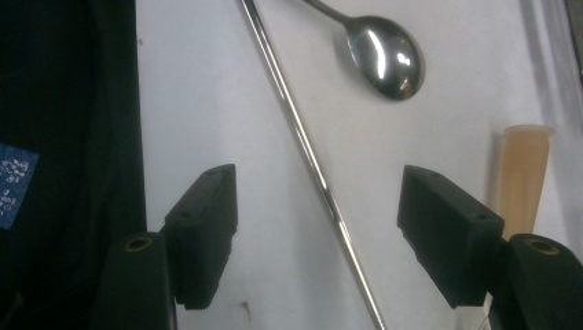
Of the surface at (77, 143) and the surface at (217, 282), the one with the larger depth is the surface at (77, 143).
From the lens, the spoon at (385, 54) is about 15.6 cm away.
The estimated depth of the light wooden handle at (521, 171) from the camera is 15.0 cm.
The distance from the camera to the surface at (494, 68) is 16.8 cm.
From the lens, the surface at (261, 84) is about 16.0 cm away.
